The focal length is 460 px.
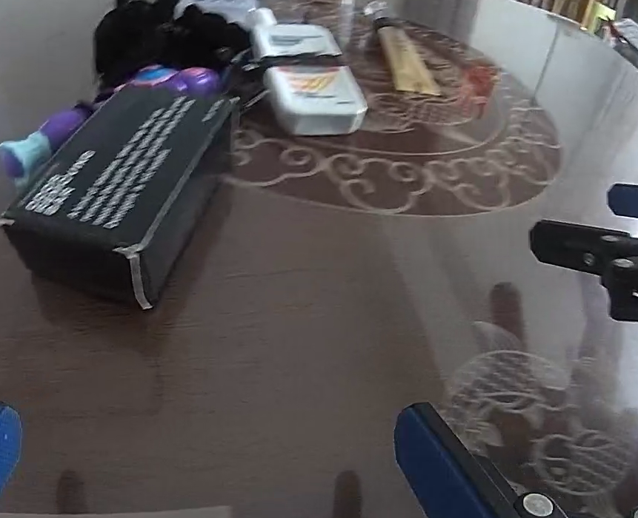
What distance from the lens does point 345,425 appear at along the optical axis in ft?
0.475

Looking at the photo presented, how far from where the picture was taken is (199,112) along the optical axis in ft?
0.625

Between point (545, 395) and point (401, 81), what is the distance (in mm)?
242

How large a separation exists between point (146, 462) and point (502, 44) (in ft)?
1.771

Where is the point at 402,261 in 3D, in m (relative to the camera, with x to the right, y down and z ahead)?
(0.037, 0.001, 0.200)

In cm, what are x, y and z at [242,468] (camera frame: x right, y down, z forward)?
(-2.1, 6.4, 12.8)

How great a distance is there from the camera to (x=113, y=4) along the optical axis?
0.378m

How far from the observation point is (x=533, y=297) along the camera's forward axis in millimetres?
202

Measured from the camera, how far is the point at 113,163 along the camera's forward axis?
0.524 ft

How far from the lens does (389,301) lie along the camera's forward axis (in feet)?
0.602

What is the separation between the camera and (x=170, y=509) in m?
0.115

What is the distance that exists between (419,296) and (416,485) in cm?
9.7

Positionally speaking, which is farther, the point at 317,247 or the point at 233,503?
the point at 317,247

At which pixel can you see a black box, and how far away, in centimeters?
[127, 186], 15.2 centimeters

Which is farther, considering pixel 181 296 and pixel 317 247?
pixel 317 247

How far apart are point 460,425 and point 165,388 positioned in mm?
105

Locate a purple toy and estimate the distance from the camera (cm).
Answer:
(196, 81), 23.2 cm

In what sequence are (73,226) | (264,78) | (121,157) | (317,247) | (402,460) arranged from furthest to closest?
(264,78)
(317,247)
(121,157)
(73,226)
(402,460)

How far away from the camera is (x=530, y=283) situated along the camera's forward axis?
20.8cm
